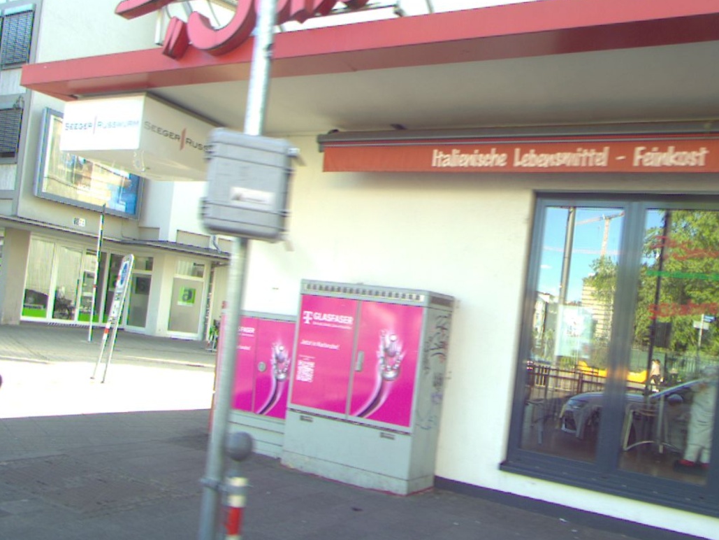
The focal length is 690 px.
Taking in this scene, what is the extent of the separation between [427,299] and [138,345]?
19059 mm

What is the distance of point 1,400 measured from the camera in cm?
904

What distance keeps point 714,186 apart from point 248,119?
4110mm

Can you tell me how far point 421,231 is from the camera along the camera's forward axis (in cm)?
662

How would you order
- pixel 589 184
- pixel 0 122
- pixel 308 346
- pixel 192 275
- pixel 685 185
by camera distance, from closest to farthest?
pixel 685 185 → pixel 589 184 → pixel 308 346 → pixel 0 122 → pixel 192 275

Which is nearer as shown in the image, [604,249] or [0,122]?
[604,249]

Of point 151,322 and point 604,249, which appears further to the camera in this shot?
point 151,322

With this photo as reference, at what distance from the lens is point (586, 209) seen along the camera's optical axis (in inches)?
229

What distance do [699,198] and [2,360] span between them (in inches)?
536

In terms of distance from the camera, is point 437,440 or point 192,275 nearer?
point 437,440

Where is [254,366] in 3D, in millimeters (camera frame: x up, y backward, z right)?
(-958, -7120, -1050)

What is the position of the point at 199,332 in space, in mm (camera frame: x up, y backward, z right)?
(-2328, -27007, -6033)

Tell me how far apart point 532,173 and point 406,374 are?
195 centimetres

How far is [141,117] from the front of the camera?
6972 millimetres

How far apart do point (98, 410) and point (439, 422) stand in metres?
4.95

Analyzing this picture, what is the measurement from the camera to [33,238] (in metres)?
24.4

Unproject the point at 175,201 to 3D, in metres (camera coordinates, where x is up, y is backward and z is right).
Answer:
(2.37, -26.64, -6.66)

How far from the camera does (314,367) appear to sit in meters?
6.48

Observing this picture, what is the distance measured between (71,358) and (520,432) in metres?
14.0

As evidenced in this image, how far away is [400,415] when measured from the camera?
5902 millimetres

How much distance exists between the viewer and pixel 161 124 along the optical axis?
23.5 feet

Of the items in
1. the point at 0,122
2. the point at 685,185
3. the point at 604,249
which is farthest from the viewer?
the point at 0,122

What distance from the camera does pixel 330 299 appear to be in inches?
252
